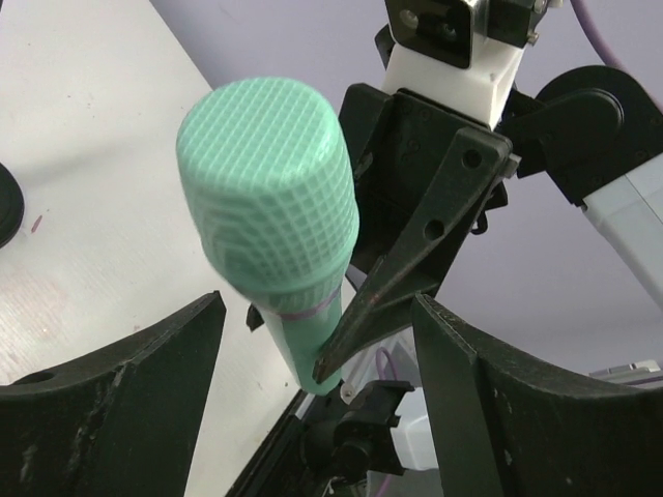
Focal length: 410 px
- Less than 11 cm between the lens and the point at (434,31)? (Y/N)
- N
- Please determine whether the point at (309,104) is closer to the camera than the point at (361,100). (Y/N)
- Y
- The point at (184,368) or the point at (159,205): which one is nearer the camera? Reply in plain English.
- Looking at the point at (184,368) and the point at (159,205), what sits nearer the lens is the point at (184,368).
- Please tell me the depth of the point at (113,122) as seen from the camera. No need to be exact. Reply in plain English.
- The camera is separated from the point at (113,122) by 47 cm.
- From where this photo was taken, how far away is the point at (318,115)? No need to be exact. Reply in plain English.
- The z-distance from the camera to the point at (318,115) is 9 cm.
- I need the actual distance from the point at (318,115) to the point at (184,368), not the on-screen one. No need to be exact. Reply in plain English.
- The point at (184,368) lies at a distance from the point at (318,115) of about 8 cm.
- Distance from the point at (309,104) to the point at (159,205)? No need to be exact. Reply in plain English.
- In the real scene, the point at (159,205) and the point at (309,104) are separated by 43 cm, point to point.
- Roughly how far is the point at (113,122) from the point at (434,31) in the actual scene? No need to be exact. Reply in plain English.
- distance from the point at (113,122) to the point at (434,31) is roughly 43 cm
